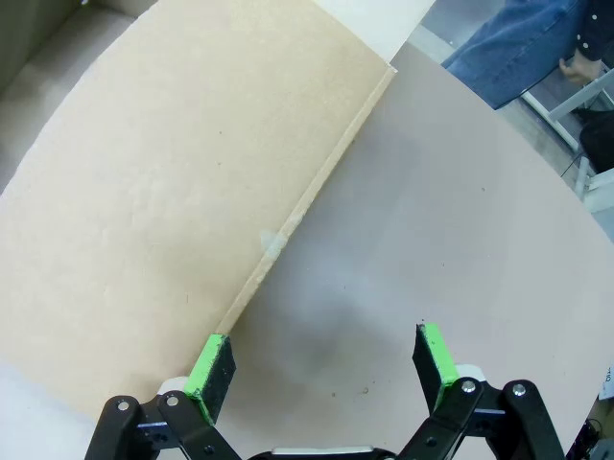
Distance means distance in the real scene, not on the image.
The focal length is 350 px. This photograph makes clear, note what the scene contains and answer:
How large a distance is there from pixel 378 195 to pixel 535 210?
5.62 inches

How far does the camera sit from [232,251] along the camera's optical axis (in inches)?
5.89

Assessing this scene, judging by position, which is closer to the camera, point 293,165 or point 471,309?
point 293,165

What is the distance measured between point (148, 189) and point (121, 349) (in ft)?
0.235

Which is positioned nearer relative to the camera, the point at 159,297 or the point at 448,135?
the point at 159,297

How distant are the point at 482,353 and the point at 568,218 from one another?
148 millimetres

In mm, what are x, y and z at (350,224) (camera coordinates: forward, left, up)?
(253, -36, 12)

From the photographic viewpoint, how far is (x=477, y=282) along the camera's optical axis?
0.244m

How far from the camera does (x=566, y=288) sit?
0.242 metres

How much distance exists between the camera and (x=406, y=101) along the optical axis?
26.9cm

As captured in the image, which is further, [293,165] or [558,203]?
[558,203]

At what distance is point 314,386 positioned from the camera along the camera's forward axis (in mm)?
235

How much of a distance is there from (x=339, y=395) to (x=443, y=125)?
22.9cm

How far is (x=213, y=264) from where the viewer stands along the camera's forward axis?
148 millimetres

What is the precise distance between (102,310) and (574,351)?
0.350 m

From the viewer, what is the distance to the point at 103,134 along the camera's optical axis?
12.6 centimetres

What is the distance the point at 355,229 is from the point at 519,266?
140mm

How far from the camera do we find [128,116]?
12.9 cm

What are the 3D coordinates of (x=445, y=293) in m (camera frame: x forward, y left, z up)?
(0.244, -0.107, -0.039)

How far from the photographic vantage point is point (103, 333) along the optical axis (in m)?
0.133

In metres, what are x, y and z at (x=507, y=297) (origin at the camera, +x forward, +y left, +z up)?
(0.242, -0.163, -0.045)
